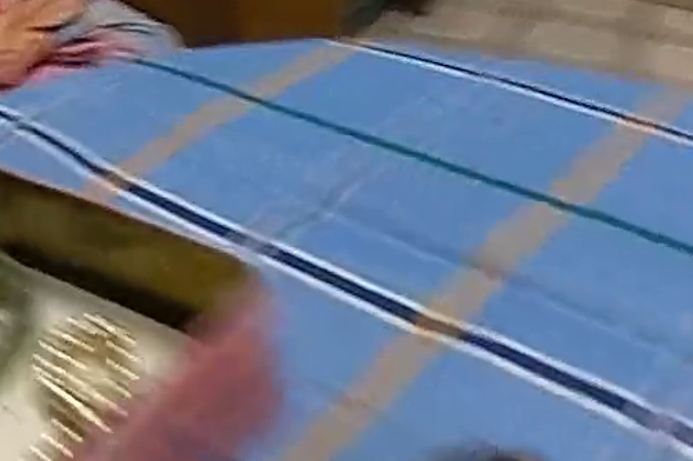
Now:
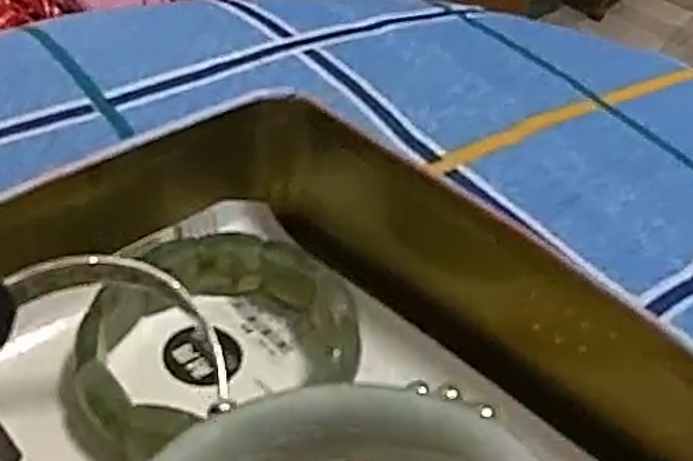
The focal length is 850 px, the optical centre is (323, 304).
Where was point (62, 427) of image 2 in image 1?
out of view
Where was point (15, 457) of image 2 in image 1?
out of view
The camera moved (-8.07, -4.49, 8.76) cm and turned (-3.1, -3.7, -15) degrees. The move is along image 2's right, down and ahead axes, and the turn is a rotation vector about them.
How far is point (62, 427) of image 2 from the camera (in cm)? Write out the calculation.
Same point in image 1: out of view, so can't triangulate
Depth ≈ 17.7 cm
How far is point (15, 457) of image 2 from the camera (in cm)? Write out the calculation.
Same point in image 1: out of view, so can't triangulate
Depth ≈ 17.0 cm
